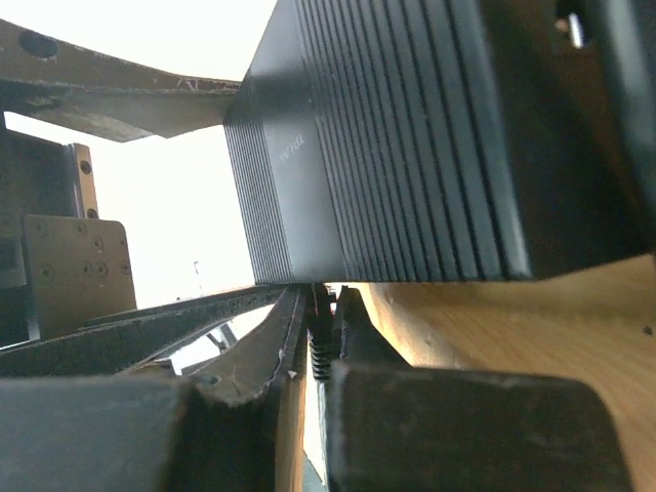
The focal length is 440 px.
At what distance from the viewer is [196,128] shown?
17.3 cm

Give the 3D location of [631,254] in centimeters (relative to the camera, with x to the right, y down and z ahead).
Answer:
(4.1, 0.1, 5.9)

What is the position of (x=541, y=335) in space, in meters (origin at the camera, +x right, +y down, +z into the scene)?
(0.043, 0.018, 0.087)

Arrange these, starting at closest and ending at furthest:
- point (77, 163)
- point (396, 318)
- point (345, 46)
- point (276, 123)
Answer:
point (345, 46), point (276, 123), point (396, 318), point (77, 163)

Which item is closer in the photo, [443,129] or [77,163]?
[443,129]

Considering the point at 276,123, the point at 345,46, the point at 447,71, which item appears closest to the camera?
the point at 447,71

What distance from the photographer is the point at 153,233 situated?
0.713 m

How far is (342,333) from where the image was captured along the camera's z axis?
9.8 centimetres

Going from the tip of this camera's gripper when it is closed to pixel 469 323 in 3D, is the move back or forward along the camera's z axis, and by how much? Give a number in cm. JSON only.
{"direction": "back", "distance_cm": 4.2}

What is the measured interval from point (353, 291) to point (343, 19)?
75 mm

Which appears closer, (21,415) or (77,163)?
(21,415)

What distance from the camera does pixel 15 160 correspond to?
0.152m

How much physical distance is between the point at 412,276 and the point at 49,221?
0.422ft

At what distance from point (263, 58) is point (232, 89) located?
0.037 metres

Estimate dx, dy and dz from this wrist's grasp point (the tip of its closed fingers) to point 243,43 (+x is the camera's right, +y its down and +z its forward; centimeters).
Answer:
(-3.8, -11.6, 6.5)

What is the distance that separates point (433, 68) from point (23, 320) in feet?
0.496

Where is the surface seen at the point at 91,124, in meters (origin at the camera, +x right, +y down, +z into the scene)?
(-0.083, -0.043, 0.155)

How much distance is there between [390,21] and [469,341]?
0.077 m

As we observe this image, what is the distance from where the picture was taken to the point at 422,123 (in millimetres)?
67

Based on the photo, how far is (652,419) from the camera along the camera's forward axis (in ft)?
0.230

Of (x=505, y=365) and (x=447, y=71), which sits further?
(x=505, y=365)

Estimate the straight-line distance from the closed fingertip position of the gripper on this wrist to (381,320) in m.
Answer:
0.023

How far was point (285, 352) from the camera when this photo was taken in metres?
0.088

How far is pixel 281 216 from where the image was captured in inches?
5.09

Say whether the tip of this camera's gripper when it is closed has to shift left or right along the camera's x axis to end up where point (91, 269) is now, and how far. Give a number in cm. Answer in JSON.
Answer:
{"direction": "left", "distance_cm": 8.3}

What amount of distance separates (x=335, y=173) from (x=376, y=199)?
0.015 metres

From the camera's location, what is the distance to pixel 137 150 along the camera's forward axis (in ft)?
2.198
